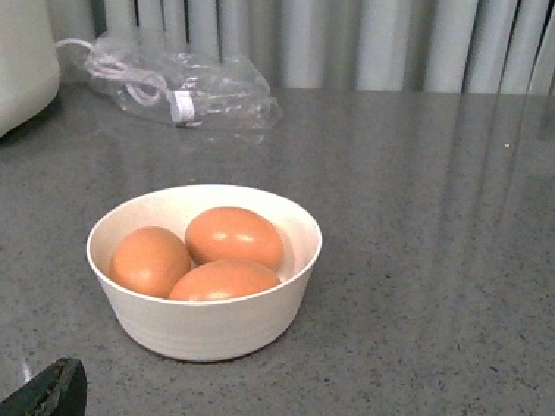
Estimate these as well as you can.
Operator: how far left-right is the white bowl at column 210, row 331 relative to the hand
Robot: 3.3 cm left
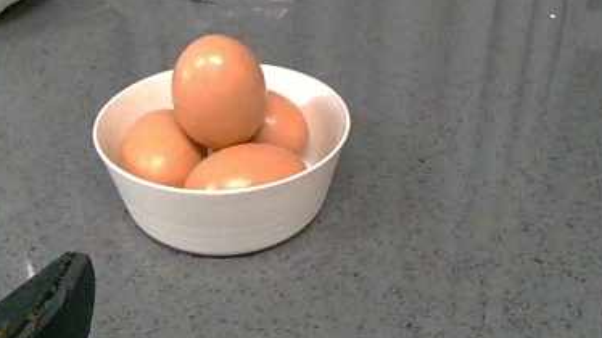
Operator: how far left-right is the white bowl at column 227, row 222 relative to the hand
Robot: 3.4 cm left
